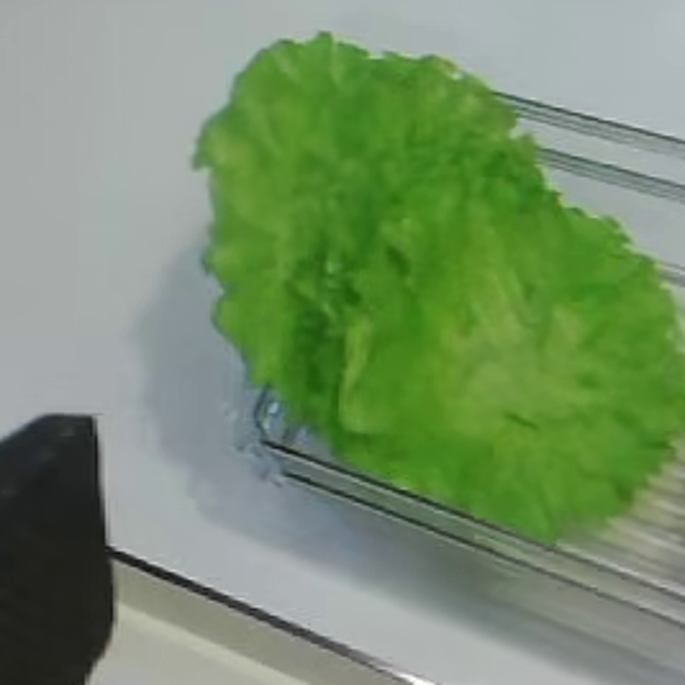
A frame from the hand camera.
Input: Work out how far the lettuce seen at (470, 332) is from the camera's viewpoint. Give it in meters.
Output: 0.379 meters
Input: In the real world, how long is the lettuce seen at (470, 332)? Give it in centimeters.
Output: 16.6 centimeters
